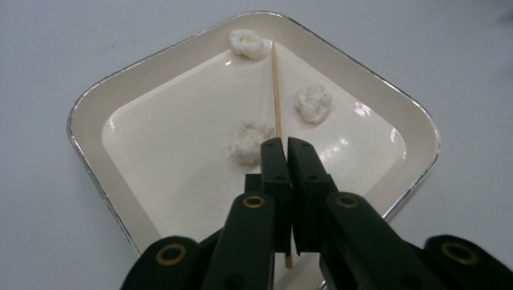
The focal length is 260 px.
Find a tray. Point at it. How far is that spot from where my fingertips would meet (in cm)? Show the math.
Where the fingertips would meet: at (279, 162), depth ~ 11.4 cm
Tray: at (155, 121), depth ~ 15.3 cm
Ahead = object depth - fingertip depth = 15.3 - 11.4 = 3.9 cm
Right of the fingertips ~ -6.9 cm
Down from the fingertips ~ -2.1 cm
Total distance = sqrt(ahead**2 + right**2 + down**2) = sqrt(3.9**2 + (-6.9)**2 + (-2.1)**2) = 8.2 cm
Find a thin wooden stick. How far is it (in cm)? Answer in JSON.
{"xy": [272, 50], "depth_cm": 18.5}
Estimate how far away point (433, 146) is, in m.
0.129
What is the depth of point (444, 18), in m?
0.214
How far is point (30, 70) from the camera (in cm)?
17.7
